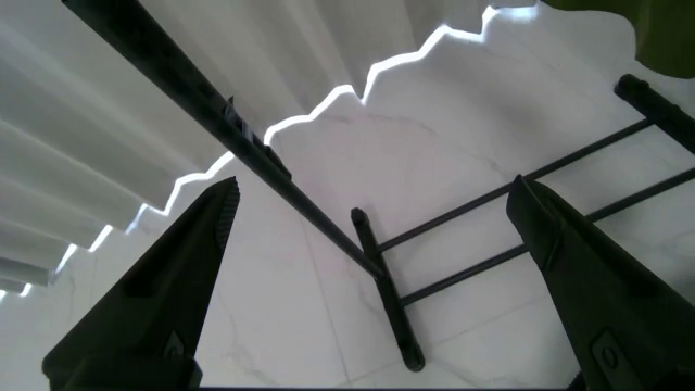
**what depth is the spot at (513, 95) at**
94.3 centimeters

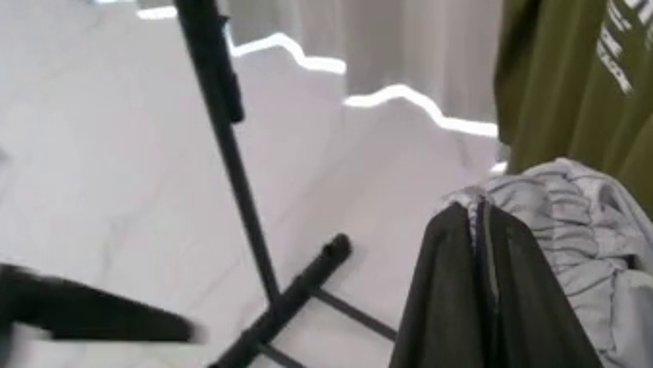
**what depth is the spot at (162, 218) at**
134.4 centimeters

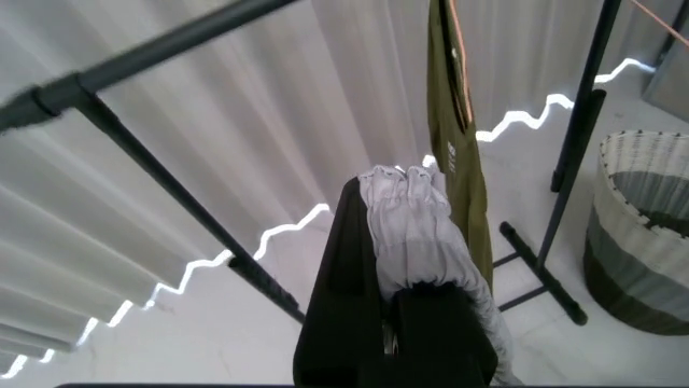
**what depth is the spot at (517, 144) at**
156.0 centimeters

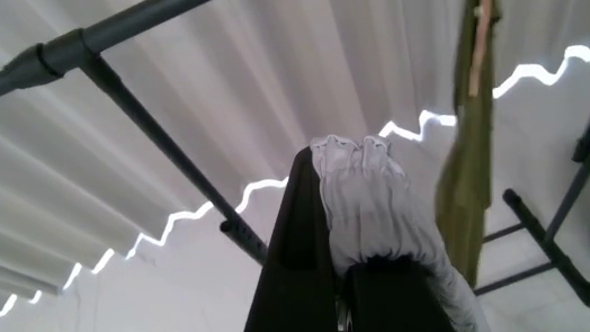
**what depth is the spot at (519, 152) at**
135.3 centimeters

